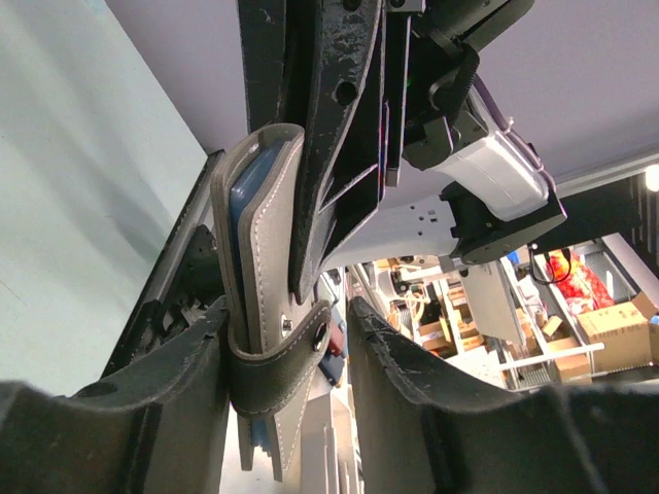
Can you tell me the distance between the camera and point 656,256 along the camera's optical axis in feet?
13.365

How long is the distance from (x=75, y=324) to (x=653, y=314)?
436.4 cm

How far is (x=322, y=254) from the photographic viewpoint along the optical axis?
0.189 meters

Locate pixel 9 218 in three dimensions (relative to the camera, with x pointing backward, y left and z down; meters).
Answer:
(-0.354, 0.270, -0.024)

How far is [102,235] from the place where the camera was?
44.9 centimetres

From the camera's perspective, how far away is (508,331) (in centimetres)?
109.2

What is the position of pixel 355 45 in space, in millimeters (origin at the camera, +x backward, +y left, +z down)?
(-168, -10, -76)

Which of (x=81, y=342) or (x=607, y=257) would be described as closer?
(x=81, y=342)

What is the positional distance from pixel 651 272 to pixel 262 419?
4939 mm

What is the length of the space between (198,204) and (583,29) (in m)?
0.608

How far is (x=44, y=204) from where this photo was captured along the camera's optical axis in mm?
391

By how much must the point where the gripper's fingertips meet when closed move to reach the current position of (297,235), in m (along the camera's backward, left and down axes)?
(-0.014, 0.000, -0.024)

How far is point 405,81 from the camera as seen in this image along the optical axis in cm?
20.0

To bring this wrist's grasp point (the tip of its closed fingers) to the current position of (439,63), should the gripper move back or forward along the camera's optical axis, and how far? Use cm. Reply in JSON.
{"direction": "forward", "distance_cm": 12.9}

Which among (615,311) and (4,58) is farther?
(615,311)

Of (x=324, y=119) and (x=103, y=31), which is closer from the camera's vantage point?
(x=324, y=119)

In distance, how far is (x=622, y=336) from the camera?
12.027 feet

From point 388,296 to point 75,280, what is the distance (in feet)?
4.144

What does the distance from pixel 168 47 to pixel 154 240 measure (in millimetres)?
334

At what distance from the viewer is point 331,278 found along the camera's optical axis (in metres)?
1.147

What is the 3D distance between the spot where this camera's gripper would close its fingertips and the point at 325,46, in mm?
98

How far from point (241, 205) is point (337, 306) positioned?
38.06 inches

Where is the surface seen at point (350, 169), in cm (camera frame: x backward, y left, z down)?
(-20.2, -0.9, -3.5)

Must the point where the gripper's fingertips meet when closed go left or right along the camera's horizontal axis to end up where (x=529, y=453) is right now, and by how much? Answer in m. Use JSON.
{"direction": "right", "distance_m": 0.030}

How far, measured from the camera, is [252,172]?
128mm

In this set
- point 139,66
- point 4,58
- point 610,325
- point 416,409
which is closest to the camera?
point 416,409

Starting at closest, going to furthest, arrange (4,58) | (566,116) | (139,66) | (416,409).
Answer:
(416,409) → (4,58) → (139,66) → (566,116)
